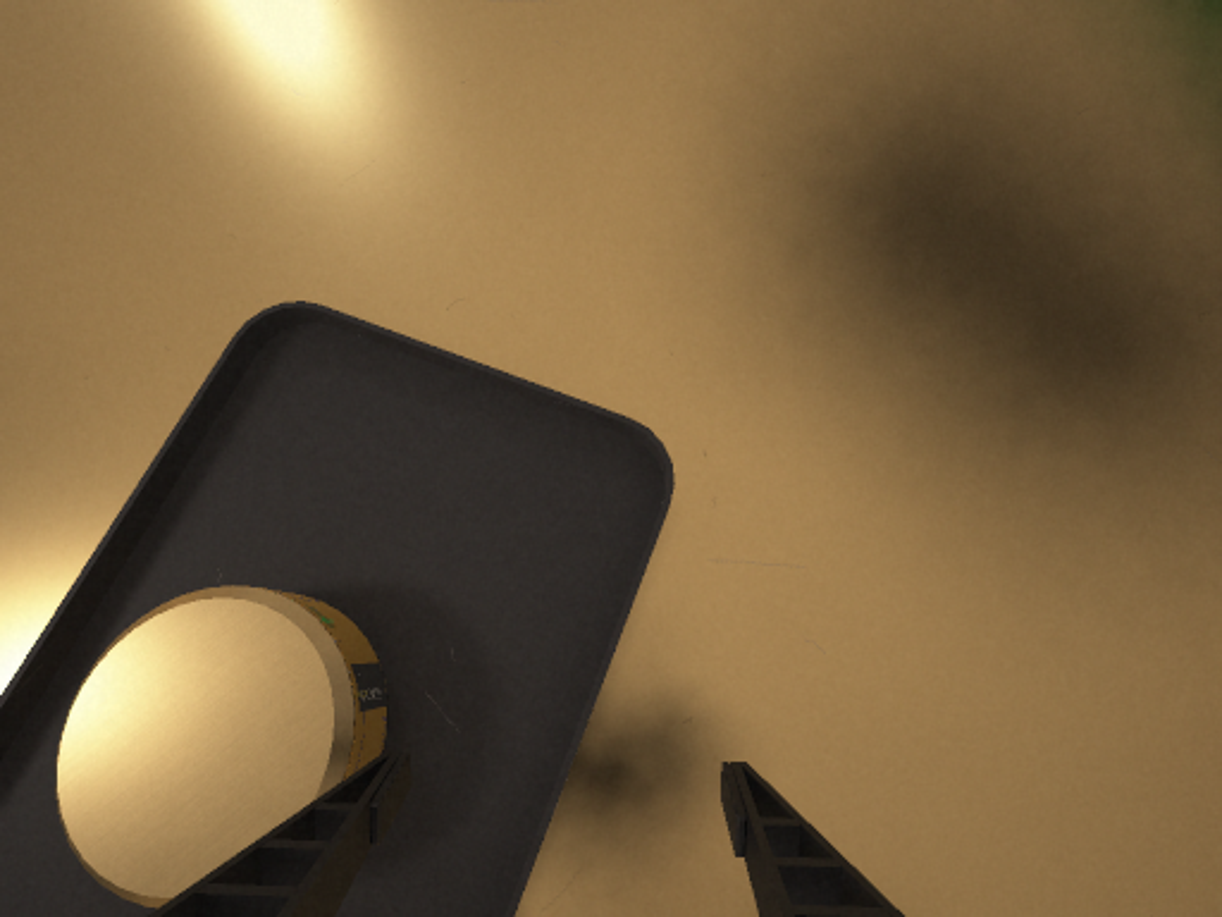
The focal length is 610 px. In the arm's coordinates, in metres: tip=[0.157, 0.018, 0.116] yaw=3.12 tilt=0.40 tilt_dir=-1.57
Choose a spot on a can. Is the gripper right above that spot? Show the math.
Can: pixel (211, 734)
Going straight down, the gripper lands at: (584, 731)
Error right in the image ≈ -0.103 m
Error up in the image ≈ 0.001 m
Image right, in the arm's axes = (cos(yaw), sin(yaw)) = (cos(3.12), sin(3.12)) = (-1.000, 0.022)
Image up, in the arm's axes = (-sin(yaw), cos(yaw)) = (-0.022, -1.000)
Move = error right · image right + error up · image up = -0.103 · (-1.000, 0.022) + 0.001 · (-0.022, -1.000) = (0.103, -0.003) m
Goal = tip + move = (0.157, 0.018) + (0.103, -0.003) = (0.260, 0.015) m
Length of the move = √(0.103² + (-0.003)²) = 0.103 m
Lined up (within 0.02 m)? 0.103 ≥ 0.02, so no
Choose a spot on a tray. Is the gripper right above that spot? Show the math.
Tray: pixel (411, 548)
Going straight down, the gripper lands at: (584, 731)
Error right in the image ≈ -0.065 m
Error up in the image ≈ 0.061 m
Image right, in the arm's axes = (cos(yaw), sin(yaw)) = (cos(3.12), sin(3.12)) = (-1.000, 0.022)
Image up, in the arm's axes = (-sin(yaw), cos(yaw)) = (-0.022, -1.000)
Move = error right · image right + error up · image up = -0.065 · (-1.000, 0.022) + 0.061 · (-0.022, -1.000) = (0.064, -0.062) m
Goal = tip + move = (0.157, 0.018) + (0.064, -0.062) = (0.221, -0.044) m
Length of the move = √(0.064² + (-0.062)²) = 0.089 m
Lined up (within 0.02 m)? 0.089 ≥ 0.02, so no
